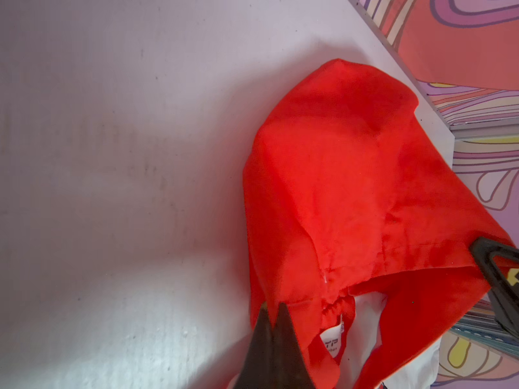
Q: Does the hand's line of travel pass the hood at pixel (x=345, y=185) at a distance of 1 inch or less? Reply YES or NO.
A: NO
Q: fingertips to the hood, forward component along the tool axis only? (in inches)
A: 3.4
